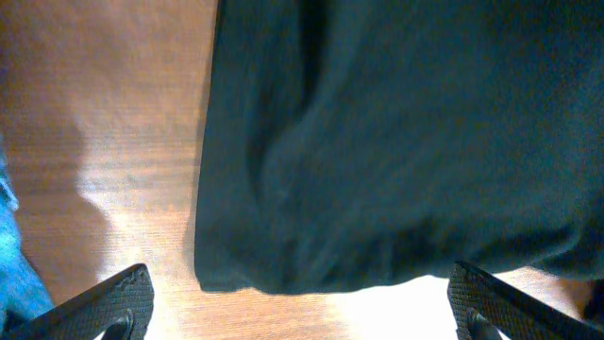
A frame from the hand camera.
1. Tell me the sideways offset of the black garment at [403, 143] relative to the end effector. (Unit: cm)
5.9cm right, roughly.
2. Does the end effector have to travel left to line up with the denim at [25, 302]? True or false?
true
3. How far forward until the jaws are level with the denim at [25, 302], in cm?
Still 3.6cm.
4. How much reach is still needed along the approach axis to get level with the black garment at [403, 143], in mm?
95mm ahead.
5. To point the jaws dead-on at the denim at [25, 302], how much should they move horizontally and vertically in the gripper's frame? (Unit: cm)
Move 13.7cm left and 5.3cm down.
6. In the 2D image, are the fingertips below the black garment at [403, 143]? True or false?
True.
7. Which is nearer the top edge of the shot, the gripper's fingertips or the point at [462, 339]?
The gripper's fingertips are closer to the top edge than the point at [462, 339].
